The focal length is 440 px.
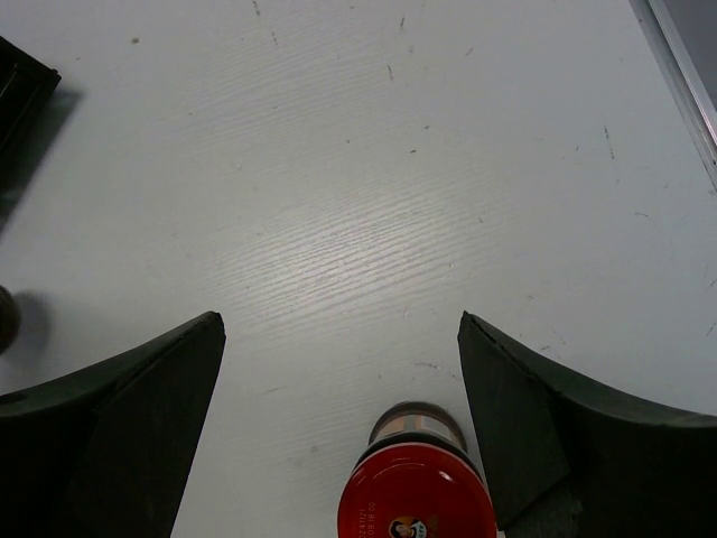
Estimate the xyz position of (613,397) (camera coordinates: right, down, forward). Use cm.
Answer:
(4.7, 2.2, 8.0)

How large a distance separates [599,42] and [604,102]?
49 mm

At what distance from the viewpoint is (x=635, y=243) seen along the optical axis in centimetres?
30.8

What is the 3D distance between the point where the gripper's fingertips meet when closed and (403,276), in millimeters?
183

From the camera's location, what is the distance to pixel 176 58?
37.6cm

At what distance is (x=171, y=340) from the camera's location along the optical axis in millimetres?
113

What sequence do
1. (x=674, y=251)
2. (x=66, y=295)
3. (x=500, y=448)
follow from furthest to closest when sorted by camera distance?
(x=66, y=295), (x=674, y=251), (x=500, y=448)

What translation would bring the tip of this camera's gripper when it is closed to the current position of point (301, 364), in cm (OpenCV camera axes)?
(-3.6, 5.0, 18.0)

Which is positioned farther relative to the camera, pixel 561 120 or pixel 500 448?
pixel 561 120

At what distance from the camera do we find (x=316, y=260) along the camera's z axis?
1.107 feet

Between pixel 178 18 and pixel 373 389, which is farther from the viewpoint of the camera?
pixel 178 18

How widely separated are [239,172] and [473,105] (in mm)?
192

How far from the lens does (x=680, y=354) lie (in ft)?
0.968

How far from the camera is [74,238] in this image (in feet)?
1.205

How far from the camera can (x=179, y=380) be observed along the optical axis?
11.3 cm

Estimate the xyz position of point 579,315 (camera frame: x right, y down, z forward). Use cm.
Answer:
(15.5, 2.8, 30.7)

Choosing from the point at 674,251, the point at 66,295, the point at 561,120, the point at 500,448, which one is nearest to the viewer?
the point at 500,448

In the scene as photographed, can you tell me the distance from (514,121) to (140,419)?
324 mm

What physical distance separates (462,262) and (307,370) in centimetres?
14.0

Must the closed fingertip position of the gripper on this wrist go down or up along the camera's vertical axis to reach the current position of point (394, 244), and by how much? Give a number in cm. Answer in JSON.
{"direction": "up", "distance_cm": 4.0}

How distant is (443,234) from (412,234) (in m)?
0.022

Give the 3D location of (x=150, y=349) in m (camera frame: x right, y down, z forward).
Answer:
(-0.051, 0.018, 0.106)

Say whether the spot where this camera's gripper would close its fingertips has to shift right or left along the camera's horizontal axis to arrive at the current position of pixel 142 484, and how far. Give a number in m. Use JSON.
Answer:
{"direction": "left", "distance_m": 0.041}

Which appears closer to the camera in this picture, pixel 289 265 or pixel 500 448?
pixel 500 448

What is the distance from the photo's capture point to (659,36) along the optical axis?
0.330 metres

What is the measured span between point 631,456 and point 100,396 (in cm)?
8.6

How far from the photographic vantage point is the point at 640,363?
0.977ft
